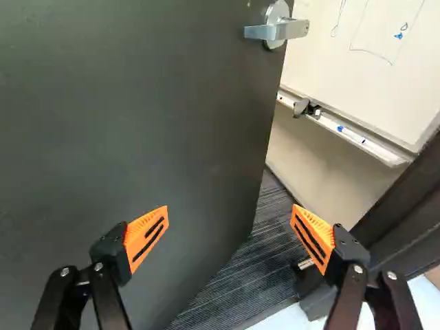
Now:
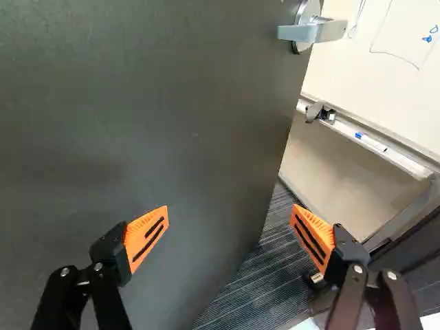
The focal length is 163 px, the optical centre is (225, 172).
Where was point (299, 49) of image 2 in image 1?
[271, 47]
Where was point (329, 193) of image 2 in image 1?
[318, 186]
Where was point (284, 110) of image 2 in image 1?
[264, 102]
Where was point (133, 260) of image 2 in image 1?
on the gripper
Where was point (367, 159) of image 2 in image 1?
[351, 152]
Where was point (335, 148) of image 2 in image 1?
[323, 143]
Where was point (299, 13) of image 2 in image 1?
[267, 14]
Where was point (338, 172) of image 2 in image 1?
[326, 165]
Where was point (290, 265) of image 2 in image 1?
[279, 255]
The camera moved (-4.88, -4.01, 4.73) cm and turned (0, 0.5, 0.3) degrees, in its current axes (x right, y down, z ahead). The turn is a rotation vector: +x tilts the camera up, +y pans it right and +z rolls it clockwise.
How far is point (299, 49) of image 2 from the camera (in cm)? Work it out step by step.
Same point in image 1: (271, 47)
Lens distortion: small
With the camera's turn undone = (271, 47) rotated by (0, -0.5, -0.3) degrees = (269, 47)
Disparity in x = 269 - 299 = -30 px
Pixels from centre = 269 - 225 = 44 px
Depth = (focal length * move right - pixels from centre * move ahead) / disparity = (163 * (-4.88) - 44 * 4.73) / (-30) = (-795.44 - 208.12) / (-30) = -1003.56 / (-30) = 33.5 cm
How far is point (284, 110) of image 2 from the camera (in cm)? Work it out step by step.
Same point in image 1: (264, 102)
Lens distortion: small
With the camera's turn undone = (264, 102) rotated by (0, -0.5, -0.3) degrees = (262, 102)
Disparity in x = 262 - 284 = -22 px
Pixels from centre = 262 - 225 = 37 px
Depth = (focal length * move right - pixels from centre * move ahead) / disparity = (163 * (-4.88) - 37 * 4.73) / (-22) = (-795.44 - 175.01) / (-22) = -970.45 / (-22) = 44.1 cm
